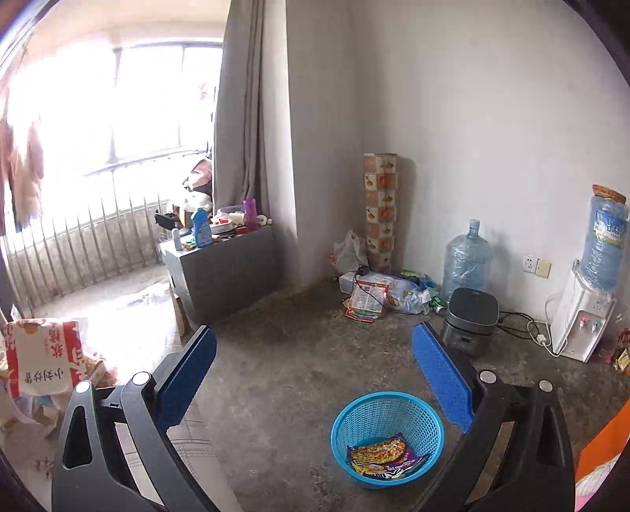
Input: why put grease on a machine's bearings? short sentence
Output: Grease cuts friction and wear between the moving parts.
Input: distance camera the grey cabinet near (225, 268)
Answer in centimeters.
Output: The grey cabinet near (225, 268) has a depth from the camera of 118 centimetres.
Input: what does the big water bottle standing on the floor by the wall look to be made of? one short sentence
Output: It looks like clear, bluish plastic.
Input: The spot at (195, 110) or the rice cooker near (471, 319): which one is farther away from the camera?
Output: Of the spot at (195, 110) and the rice cooker near (471, 319), the one farther from the camera is the spot at (195, 110).
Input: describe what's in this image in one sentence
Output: A gripper with blue pads faces a bare-walled room with a blue basket holding a snack packet, a water dispenser, a big water bottle, some bags by the wall, and a bright balcony on the left.
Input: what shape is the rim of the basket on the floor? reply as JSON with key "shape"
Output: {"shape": "round"}
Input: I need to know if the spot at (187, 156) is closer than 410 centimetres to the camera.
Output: Yes
